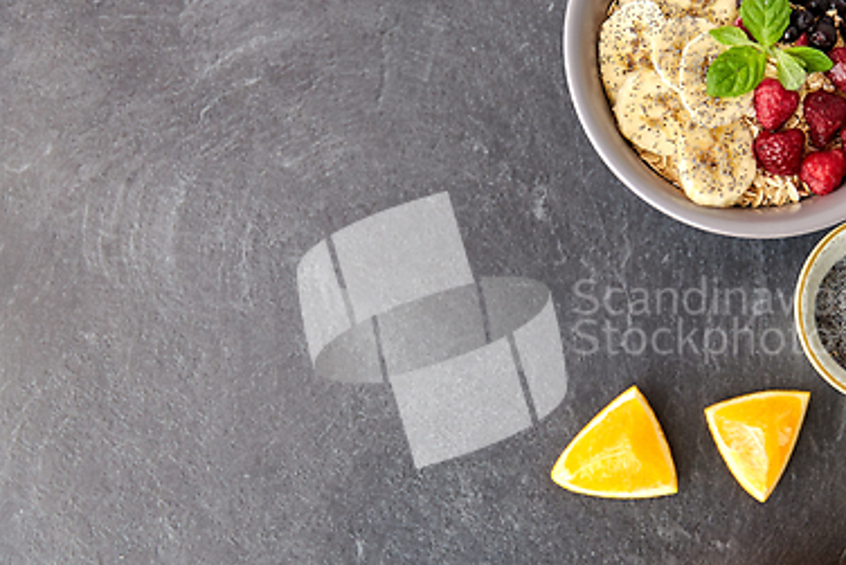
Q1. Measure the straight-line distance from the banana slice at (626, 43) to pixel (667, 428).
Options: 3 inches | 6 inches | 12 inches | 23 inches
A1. 6 inches

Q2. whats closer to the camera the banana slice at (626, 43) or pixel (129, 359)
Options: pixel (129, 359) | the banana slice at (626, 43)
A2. the banana slice at (626, 43)

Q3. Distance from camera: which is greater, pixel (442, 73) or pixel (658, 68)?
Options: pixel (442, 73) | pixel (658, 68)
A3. pixel (442, 73)

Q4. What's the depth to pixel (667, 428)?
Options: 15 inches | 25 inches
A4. 15 inches

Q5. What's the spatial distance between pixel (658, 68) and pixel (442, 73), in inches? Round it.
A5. 4 inches

